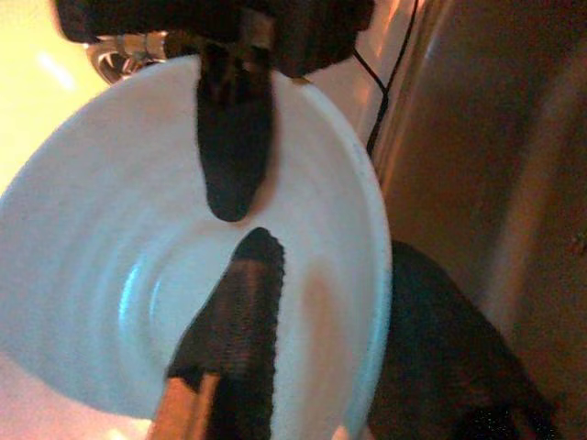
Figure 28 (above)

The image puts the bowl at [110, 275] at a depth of 162 millimetres.
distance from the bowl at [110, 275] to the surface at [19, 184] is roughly 51 millimetres
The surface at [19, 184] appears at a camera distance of 146 millimetres.
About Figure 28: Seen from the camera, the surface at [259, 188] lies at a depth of 143 millimetres.
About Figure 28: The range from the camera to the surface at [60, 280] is 156 millimetres.
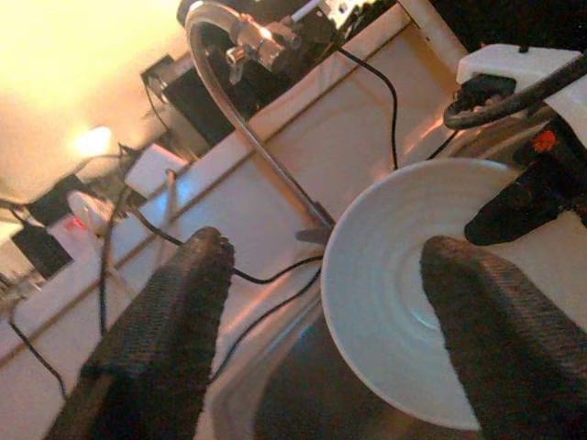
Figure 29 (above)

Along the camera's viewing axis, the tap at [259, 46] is 317 millimetres out.
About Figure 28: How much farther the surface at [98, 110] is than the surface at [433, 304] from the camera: 73 millimetres.
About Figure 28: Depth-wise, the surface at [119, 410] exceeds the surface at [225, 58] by 21 millimetres.
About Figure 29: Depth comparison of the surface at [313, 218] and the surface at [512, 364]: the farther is the surface at [313, 218].
